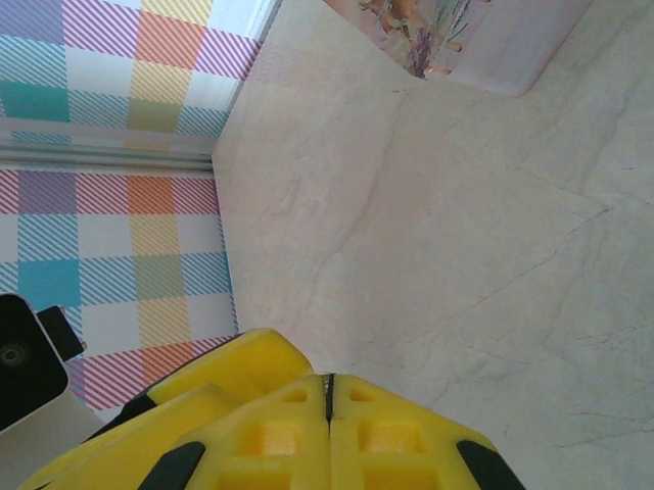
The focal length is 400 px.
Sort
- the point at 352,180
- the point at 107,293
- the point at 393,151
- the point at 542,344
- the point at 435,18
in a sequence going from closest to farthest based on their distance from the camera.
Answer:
the point at 435,18, the point at 542,344, the point at 393,151, the point at 352,180, the point at 107,293

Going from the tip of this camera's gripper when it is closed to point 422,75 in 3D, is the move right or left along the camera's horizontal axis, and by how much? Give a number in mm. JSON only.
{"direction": "right", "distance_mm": 51}

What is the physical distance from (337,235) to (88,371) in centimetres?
50.2

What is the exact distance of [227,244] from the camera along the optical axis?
773 mm

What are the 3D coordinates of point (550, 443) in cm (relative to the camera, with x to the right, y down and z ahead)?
(14.2, 12.3, 24.7)

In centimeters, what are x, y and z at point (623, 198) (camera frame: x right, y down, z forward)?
(15.8, -2.5, 20.9)

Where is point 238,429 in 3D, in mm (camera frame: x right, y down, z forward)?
(-14, 31, 68)

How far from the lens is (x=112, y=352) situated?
2.229ft

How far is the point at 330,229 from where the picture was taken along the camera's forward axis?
0.46 metres

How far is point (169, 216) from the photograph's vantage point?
2.673ft

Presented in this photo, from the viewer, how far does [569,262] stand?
0.23 metres

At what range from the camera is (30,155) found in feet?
2.35

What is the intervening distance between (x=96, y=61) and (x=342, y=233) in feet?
1.54

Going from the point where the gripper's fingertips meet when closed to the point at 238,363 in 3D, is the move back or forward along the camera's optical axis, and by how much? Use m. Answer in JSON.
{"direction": "forward", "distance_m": 0.027}

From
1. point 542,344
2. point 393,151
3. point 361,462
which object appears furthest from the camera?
point 393,151

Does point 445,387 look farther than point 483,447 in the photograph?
Yes

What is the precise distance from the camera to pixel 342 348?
442 millimetres

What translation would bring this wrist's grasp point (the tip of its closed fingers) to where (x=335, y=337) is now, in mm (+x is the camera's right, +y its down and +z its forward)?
(14, 68, 361)

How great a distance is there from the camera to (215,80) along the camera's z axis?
668mm

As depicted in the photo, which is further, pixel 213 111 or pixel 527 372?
pixel 213 111

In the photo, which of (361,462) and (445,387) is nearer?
(361,462)

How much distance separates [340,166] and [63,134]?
0.58m

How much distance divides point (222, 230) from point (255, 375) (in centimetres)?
77.1

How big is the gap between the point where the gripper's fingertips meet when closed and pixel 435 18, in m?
0.19

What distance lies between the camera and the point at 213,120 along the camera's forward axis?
2.513ft

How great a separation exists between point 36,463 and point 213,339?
642 millimetres

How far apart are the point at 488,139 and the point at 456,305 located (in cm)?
12.4
